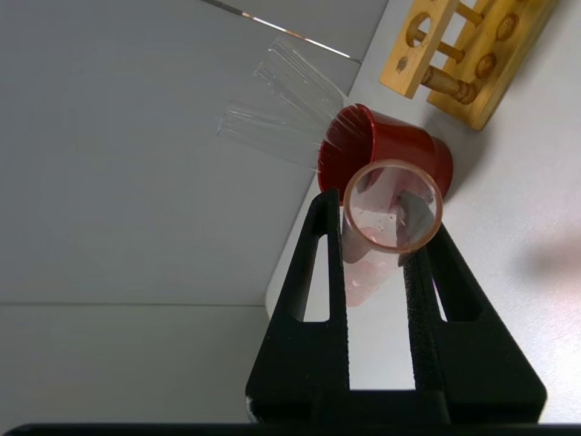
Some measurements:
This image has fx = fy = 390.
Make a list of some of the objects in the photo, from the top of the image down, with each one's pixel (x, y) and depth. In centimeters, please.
1. wooden test tube rack: [468, 80]; 31.2 cm
2. red cup: [359, 135]; 33.7 cm

